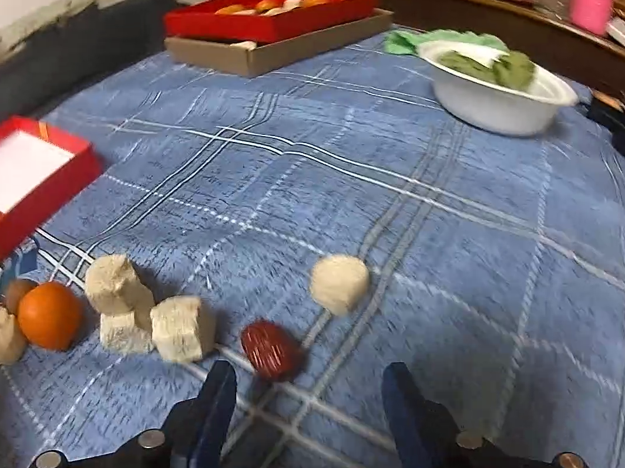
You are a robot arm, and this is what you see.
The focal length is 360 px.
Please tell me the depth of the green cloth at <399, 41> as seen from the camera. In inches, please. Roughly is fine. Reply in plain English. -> 15 in from the camera.
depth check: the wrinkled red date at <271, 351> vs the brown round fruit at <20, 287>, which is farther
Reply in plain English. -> Farther: the brown round fruit
